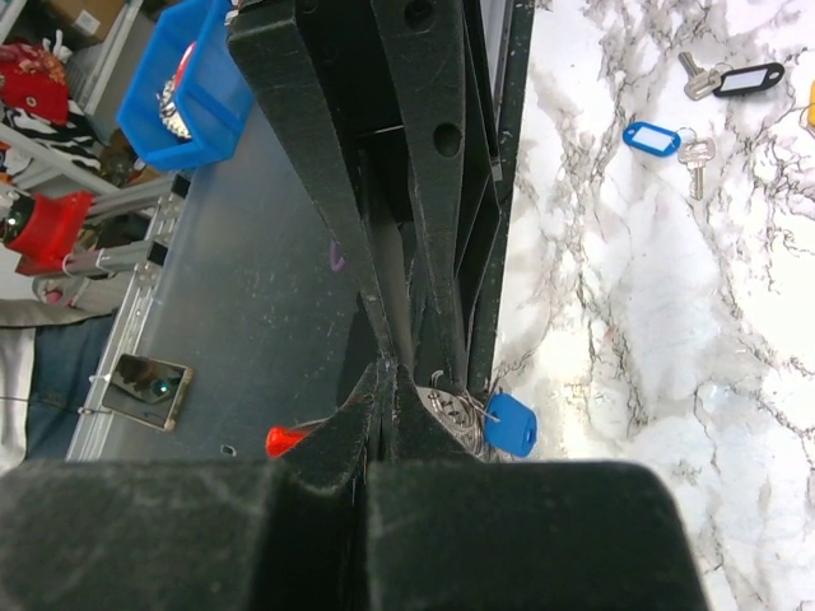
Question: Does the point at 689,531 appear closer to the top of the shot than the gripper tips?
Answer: no

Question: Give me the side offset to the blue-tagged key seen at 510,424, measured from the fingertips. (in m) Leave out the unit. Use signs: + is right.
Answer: +0.082

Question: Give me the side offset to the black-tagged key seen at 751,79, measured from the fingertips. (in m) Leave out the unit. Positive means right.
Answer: +0.264

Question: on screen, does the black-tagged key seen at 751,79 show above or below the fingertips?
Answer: above

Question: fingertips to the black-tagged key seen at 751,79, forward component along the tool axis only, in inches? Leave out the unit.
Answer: 11.3

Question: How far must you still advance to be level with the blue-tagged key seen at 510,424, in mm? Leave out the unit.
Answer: 96

